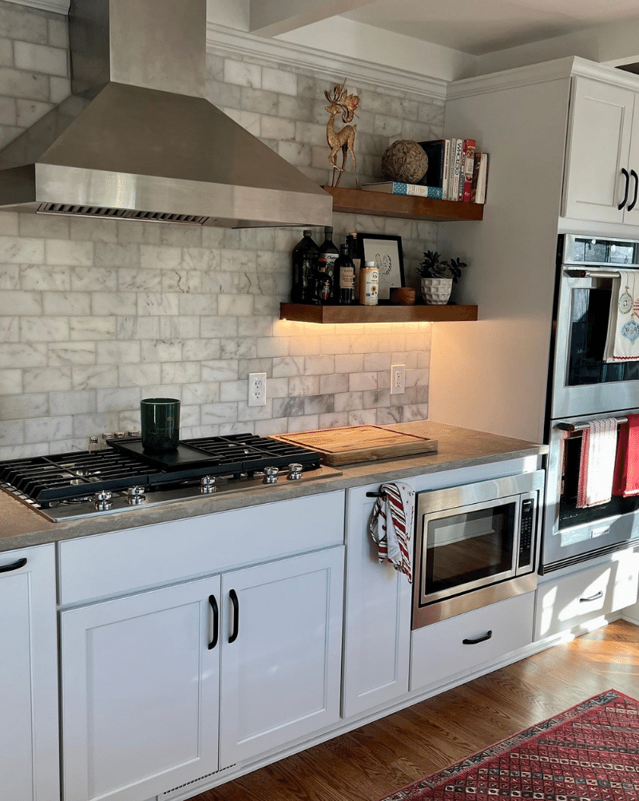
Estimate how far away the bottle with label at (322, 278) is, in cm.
303.1
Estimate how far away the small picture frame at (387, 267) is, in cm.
339.1
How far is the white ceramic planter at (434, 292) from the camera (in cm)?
336.3
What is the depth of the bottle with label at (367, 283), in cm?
312.3
